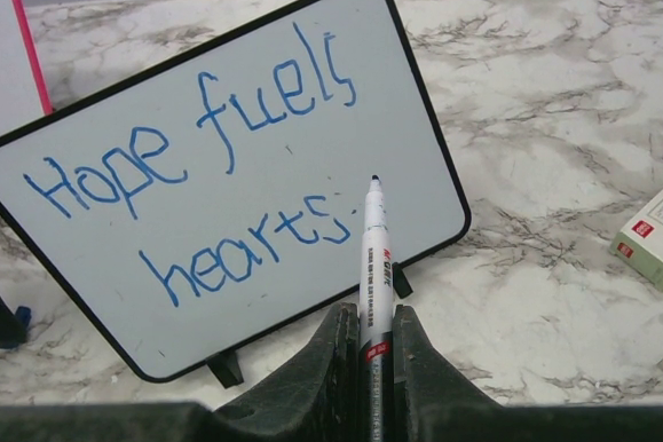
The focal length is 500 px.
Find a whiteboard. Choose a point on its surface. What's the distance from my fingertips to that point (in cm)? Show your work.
Where the fingertips would meet: pixel (379, 315), depth ≈ 14.9 cm
Whiteboard: pixel (180, 191), depth ≈ 34.7 cm
Ahead = object depth − fingertip depth = 34.7 − 14.9 = 19.8 cm
Right of the fingertips ≈ -14.7 cm
Down from the fingertips ≈ -6.1 cm
Total distance = √(ahead² + right² + down²) = √(19.8² + (-14.7)² + (-6.1)²) = 25.4 cm
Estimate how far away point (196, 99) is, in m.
0.327
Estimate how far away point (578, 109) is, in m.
0.497
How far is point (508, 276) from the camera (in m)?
0.424
